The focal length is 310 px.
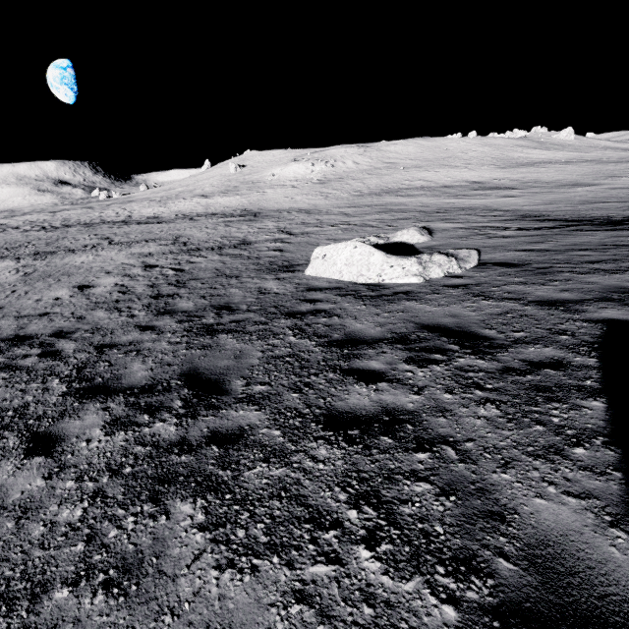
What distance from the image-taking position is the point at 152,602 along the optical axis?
2.02m

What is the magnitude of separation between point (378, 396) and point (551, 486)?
1.81 m

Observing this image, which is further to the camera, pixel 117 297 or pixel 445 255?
pixel 117 297

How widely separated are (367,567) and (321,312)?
5.49 meters

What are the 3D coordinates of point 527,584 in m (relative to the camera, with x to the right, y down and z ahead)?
(1.26, 1.60, 1.86)

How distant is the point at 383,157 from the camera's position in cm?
5791

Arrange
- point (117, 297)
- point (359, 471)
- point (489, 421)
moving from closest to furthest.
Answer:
point (359, 471)
point (489, 421)
point (117, 297)

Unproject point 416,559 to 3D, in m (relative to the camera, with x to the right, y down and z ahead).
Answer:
(0.67, 1.61, 2.07)

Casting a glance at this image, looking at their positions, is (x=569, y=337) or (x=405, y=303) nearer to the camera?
(x=569, y=337)

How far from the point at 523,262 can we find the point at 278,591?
10.4 metres

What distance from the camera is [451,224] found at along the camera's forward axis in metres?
18.6

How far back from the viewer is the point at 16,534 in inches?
104

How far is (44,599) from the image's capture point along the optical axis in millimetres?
2131

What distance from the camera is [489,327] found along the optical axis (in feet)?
17.6

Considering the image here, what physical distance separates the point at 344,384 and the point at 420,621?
8.53ft

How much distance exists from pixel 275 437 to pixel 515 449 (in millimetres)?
2303

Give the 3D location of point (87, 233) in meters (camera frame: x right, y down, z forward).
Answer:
(-21.37, -7.65, 29.67)

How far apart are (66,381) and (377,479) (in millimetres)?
5466

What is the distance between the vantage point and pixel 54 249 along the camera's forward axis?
22797 millimetres

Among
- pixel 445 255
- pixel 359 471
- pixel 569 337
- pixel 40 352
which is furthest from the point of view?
pixel 445 255

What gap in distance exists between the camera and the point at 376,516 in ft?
7.84

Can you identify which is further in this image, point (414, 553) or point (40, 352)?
point (40, 352)

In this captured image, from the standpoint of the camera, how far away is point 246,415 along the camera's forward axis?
3.86 metres
